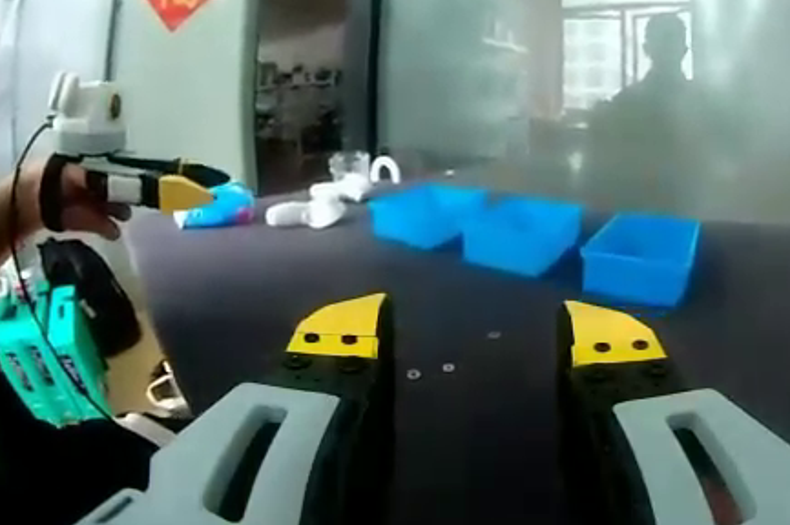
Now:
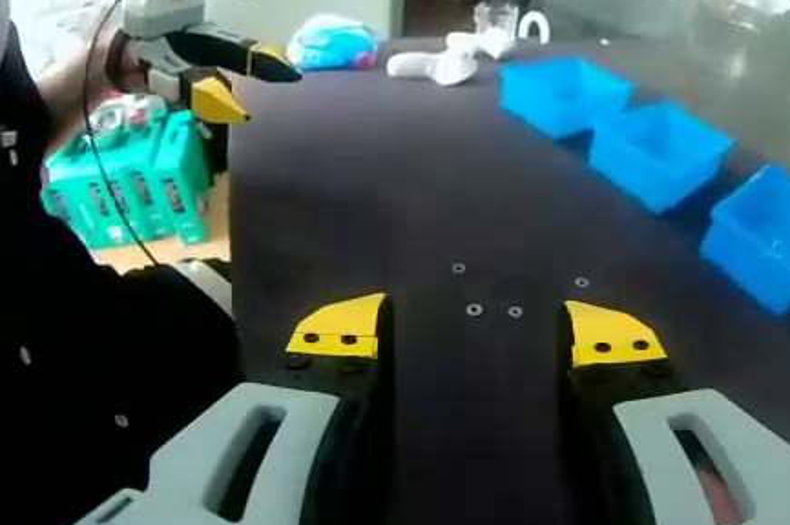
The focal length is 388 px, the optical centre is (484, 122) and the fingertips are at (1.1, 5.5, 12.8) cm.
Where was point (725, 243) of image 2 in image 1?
[602, 272]
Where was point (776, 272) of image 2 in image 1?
[657, 274]
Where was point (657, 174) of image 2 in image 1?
[529, 244]
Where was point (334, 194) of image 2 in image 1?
[255, 319]
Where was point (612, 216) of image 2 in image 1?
[499, 288]
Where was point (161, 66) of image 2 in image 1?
[120, 172]
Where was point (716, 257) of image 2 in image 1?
[598, 288]
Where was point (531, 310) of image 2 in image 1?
[463, 363]
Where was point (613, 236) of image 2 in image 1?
[506, 300]
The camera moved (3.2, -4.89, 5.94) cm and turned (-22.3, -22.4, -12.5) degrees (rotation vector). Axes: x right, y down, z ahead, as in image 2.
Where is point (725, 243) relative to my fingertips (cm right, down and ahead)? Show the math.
Same point in image 1: (602, 272)
Lens distortion: large, but it mostly cancels out here
Without the rotation = (602, 272) rotated by (22.3, 22.4, 12.5) degrees = (754, 168)
Disparity in y = 168 - 243 = -75 px
Pixels from centre = 168 - 122 = 46 px
Depth = (focal length × move down - pixels from centre × move ahead) / disparity = (388 × (-4.89) - 46 × 5.94) / (-75) = (-1897.32 - 273.24) / (-75) = -2170.56 / (-75) = 28.9 cm
Right of the camera ≈ 21.7 cm
Down from the camera ≈ 11.0 cm
Offset = (right, down, depth) - fingertips = (21.7, 11.0, 28.9) - (1.1, 5.5, 12.8) = (20.6, 5.5, 16.1) cm
Would the fingertips close on that exact spot? no
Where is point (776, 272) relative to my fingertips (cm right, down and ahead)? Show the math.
Same point in image 1: (657, 274)
Lens distortion: too large to triangulate
Estimated depth ≈ 23.3 cm
Right of the camera ≈ 23.9 cm
Down from the camera ≈ 12.3 cm
Offset = (right, down, depth) - fingertips = (23.9, 12.3, 23.3) - (1.1, 5.5, 12.8) = (22.8, 6.8, 10.5) cm
Would the fingertips close on that exact spot? no
